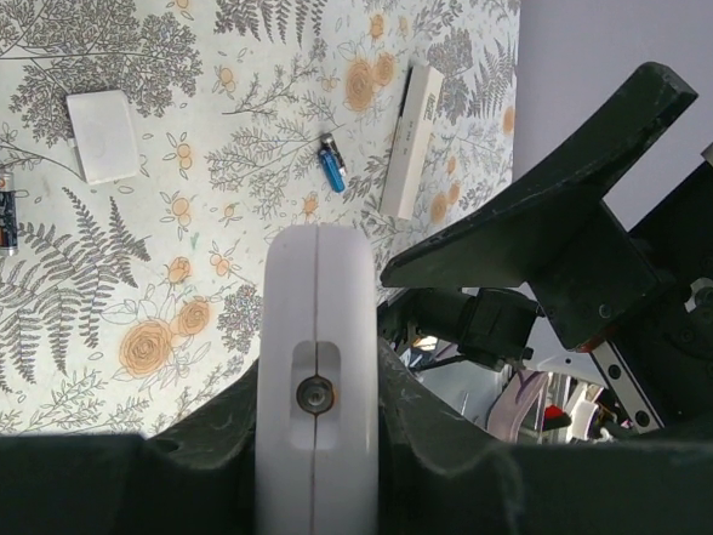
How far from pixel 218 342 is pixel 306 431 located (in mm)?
343

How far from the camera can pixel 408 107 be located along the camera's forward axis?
52.8 centimetres

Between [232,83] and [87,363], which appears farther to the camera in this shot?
[232,83]

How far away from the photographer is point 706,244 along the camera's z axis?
18.9cm

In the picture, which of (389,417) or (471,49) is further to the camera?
(471,49)

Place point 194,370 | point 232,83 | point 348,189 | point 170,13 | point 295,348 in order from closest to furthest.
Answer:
point 295,348 < point 170,13 < point 232,83 < point 194,370 < point 348,189

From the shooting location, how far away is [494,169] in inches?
30.04

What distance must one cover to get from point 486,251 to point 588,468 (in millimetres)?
181

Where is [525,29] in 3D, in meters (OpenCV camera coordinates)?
(0.238, -0.335, 0.747)

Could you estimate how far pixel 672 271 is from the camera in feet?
0.651

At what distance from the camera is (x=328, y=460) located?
7.5 cm

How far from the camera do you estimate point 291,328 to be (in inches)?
3.17

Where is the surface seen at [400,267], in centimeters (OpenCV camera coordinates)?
(1.7, 0.0, 20.1)

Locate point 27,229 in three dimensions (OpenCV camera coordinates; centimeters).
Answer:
(-17.7, -2.0, 27.4)

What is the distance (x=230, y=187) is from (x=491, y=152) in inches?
18.58

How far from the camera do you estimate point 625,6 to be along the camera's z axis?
0.669 meters

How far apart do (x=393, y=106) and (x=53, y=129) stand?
0.332 metres

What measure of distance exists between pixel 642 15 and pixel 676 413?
0.641 metres

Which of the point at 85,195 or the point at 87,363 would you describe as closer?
the point at 85,195

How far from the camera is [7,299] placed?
0.893ft

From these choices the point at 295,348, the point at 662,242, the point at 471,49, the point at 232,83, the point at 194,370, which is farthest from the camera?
the point at 471,49

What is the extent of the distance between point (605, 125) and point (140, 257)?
0.895 feet

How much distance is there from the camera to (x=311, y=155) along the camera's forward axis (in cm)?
44.3
